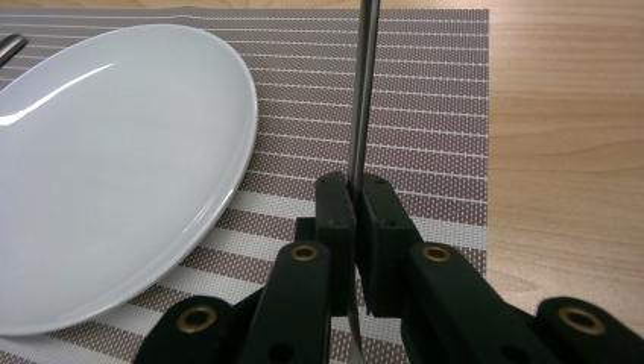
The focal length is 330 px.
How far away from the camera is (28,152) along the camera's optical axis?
21.3cm

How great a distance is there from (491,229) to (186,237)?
13.9cm

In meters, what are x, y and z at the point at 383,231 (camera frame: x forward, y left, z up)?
(0.076, -0.014, -0.011)

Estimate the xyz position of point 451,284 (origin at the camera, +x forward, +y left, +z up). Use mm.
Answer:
(62, -25, -19)

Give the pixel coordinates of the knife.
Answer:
[362,99]

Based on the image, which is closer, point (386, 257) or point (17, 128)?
point (386, 257)

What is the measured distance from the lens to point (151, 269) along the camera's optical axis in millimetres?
146

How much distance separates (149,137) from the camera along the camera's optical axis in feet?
0.67

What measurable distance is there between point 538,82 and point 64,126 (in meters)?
0.29

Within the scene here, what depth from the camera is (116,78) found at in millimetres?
233

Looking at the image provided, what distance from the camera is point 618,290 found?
0.13 metres

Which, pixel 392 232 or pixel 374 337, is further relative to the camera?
pixel 374 337

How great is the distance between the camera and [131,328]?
15.4 cm

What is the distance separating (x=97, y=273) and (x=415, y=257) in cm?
16.2

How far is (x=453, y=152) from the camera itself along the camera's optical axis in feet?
0.56

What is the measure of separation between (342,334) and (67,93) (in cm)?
24.9

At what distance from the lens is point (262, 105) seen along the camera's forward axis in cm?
20.6

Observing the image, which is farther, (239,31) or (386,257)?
(239,31)
